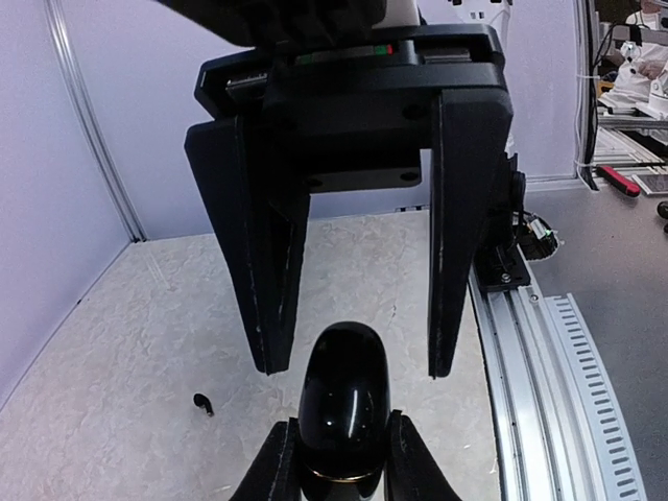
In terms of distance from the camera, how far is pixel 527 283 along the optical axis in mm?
422

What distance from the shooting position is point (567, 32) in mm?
485

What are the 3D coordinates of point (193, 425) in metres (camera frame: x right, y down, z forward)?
(-0.155, 0.190, 0.353)

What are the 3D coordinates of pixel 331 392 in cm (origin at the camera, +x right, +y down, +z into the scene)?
(-0.1, 3.2, 7.9)

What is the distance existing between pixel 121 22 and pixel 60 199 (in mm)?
389

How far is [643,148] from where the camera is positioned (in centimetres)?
69.6

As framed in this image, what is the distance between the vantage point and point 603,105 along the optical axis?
95.4cm

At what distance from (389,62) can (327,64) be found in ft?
0.06

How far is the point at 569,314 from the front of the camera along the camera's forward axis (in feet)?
1.21

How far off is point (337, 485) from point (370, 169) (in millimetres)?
104

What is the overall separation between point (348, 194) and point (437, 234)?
2.090ft

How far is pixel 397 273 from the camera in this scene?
1.658 feet

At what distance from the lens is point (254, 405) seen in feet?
1.20

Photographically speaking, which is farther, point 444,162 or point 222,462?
point 222,462

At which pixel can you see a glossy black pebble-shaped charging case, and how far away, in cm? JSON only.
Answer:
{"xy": [344, 401], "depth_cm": 7.7}

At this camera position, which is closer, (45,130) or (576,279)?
(576,279)

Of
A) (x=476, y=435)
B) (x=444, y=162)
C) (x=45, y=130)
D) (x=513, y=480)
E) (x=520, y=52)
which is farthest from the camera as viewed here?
(x=45, y=130)

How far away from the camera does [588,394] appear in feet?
0.92
